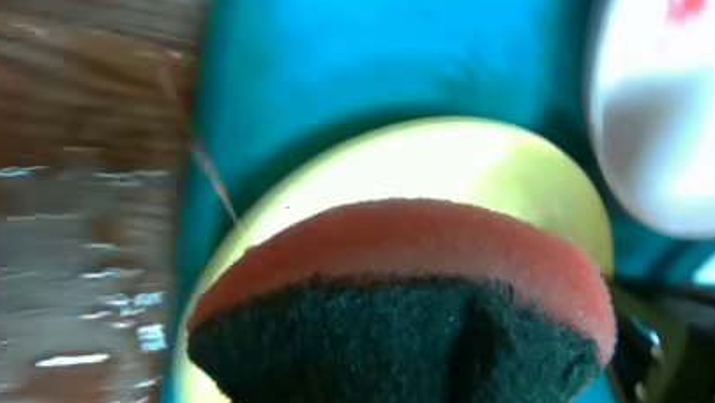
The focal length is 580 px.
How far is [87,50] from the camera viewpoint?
6.72 inches

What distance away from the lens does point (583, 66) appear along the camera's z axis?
218 millimetres

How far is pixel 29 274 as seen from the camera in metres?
0.191

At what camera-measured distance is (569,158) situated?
22.0 cm

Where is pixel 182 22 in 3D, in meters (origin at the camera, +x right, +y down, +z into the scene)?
(-0.050, -0.052, 0.175)

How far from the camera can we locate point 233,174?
0.194 m

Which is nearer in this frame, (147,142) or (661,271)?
(147,142)

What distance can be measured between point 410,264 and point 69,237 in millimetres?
163

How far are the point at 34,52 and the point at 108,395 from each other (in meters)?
0.123

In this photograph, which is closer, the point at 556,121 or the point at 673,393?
the point at 673,393

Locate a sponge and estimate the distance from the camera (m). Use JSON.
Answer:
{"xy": [403, 333], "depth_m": 0.057}

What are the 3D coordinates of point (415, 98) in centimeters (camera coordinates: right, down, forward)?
(2.1, -3.6, 20.3)

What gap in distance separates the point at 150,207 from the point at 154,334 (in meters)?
0.051

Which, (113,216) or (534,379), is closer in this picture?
(534,379)

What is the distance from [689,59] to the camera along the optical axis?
0.225 m

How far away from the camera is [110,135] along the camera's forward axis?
0.181 metres

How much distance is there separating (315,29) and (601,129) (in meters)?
0.116

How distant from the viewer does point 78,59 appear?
0.562ft
